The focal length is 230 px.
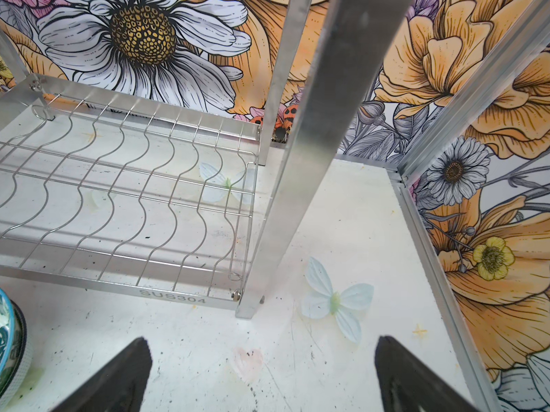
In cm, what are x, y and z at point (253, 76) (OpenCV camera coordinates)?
(-4.0, -21.5, 42.3)

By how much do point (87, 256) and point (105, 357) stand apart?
0.119 metres

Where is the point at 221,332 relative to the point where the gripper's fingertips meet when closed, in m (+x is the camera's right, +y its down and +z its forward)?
(-0.058, 0.085, 0.172)

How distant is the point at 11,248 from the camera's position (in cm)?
26.1

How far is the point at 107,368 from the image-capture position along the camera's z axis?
71 mm

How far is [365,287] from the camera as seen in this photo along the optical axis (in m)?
0.344

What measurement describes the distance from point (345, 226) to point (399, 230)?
0.105 metres

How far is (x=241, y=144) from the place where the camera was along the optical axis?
17.11 inches

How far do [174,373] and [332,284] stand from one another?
0.222m

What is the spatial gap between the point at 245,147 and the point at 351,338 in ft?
1.101

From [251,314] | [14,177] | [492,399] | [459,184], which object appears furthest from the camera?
[459,184]

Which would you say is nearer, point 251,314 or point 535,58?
point 251,314

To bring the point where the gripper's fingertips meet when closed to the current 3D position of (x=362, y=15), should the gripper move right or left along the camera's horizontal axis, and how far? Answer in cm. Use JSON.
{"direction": "right", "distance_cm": 3.0}

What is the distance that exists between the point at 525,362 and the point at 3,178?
763mm

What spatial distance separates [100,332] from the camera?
0.235m

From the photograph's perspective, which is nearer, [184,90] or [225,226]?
[225,226]

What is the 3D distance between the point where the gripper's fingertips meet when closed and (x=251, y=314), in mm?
188

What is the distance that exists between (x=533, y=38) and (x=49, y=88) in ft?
2.417

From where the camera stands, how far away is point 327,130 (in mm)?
93

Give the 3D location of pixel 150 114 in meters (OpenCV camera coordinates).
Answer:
(-0.212, -0.143, 0.387)

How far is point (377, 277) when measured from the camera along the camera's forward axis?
1.178ft

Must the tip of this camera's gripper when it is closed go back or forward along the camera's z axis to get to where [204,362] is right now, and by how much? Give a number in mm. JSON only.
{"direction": "forward", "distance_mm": 152}

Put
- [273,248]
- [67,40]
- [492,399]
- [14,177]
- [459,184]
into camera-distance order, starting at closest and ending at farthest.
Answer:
[273,248] < [14,177] < [492,399] < [67,40] < [459,184]

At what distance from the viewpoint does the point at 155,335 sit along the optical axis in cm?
24.6

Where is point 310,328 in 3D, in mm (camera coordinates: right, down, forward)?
(45, 147, 290)

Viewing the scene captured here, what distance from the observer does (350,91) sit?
0.082m
